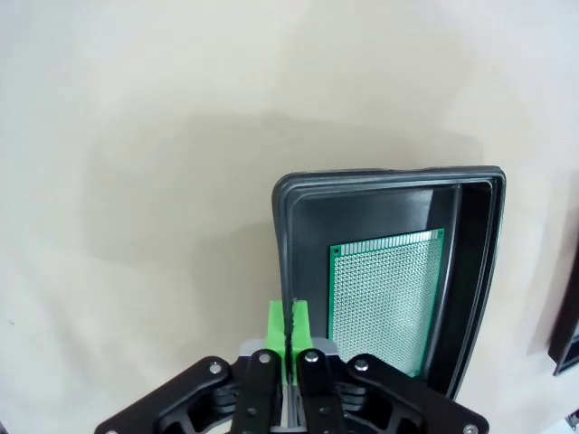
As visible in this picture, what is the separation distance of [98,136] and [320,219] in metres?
0.135

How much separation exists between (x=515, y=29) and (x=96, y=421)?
18.39 inches

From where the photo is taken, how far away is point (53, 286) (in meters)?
0.179

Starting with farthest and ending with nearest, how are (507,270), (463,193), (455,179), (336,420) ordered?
(507,270)
(463,193)
(455,179)
(336,420)

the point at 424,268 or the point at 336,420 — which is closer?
the point at 336,420

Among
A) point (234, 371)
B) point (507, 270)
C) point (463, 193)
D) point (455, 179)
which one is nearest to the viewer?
point (234, 371)

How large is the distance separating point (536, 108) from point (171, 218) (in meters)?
0.268

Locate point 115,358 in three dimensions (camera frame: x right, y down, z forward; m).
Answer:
(-0.126, 0.100, 0.197)

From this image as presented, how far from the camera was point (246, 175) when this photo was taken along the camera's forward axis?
0.581ft

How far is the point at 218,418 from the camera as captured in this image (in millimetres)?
93

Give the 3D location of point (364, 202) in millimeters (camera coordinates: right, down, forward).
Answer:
(35, -8, 151)

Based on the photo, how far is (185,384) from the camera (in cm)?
8.9

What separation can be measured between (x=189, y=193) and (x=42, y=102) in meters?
0.116

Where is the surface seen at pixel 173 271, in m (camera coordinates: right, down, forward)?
(-0.070, 0.031, 0.186)

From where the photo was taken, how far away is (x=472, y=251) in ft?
0.537

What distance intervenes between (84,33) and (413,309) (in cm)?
26.0

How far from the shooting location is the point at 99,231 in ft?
0.574

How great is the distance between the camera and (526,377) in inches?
10.19

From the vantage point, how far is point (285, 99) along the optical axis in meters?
0.169

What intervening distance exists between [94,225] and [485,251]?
228 mm

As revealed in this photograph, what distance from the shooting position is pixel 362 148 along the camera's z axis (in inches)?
7.09

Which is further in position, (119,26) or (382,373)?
(119,26)

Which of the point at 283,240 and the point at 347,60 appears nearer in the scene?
the point at 283,240
